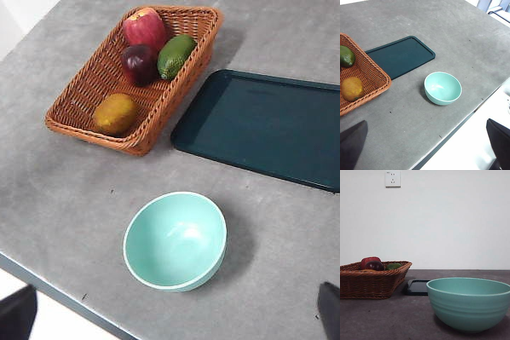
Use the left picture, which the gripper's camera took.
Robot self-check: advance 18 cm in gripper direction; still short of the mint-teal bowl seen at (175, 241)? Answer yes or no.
yes
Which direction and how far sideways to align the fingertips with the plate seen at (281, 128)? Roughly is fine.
14 cm right
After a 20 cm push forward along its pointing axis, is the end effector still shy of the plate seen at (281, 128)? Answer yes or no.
yes
